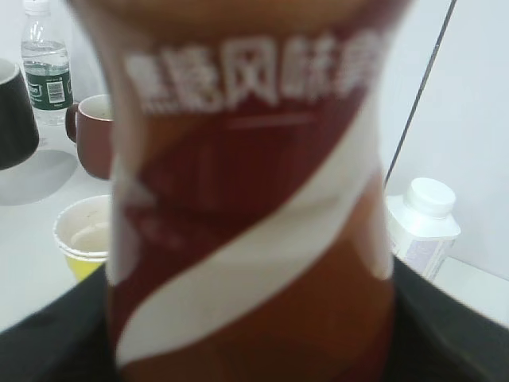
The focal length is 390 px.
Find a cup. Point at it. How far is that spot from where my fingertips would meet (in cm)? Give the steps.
Where the fingertips would meet: pixel (252, 258), depth ~ 12.1 cm
Cup: pixel (89, 118), depth ~ 43.2 cm
Forward = object depth - fingertip depth = 43.2 - 12.1 = 31.1 cm
Right of the fingertips ~ -18.2 cm
Down from the fingertips ~ -8.9 cm
Distance = sqrt(forward**2 + right**2 + down**2) = sqrt(31.1**2 + (-18.2)**2 + (-8.9)**2) = 37.1 cm
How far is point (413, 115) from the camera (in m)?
0.445
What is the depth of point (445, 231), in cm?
33.3
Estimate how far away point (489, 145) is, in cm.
41.2
